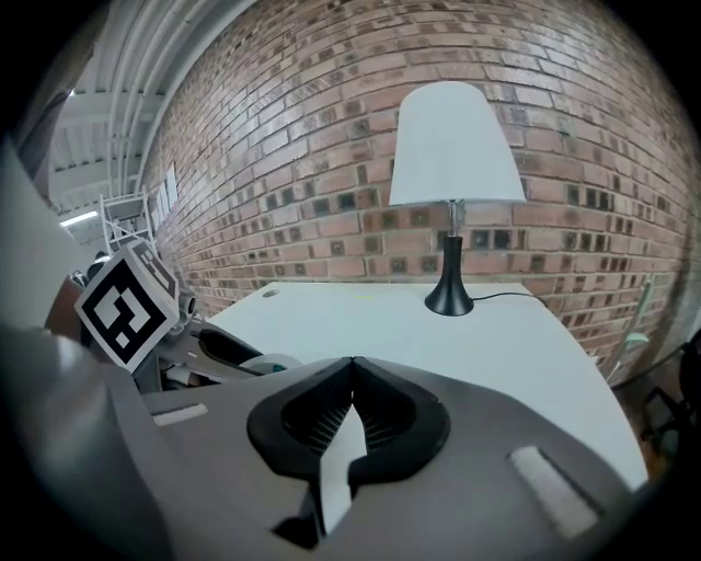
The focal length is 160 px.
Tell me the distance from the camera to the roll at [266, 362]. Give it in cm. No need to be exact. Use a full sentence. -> The roll at [266, 362] has a depth from the camera of 16 cm.
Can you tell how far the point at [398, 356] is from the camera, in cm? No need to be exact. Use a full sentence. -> The depth of the point at [398, 356] is 21 cm.
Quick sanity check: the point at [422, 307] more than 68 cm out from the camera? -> no
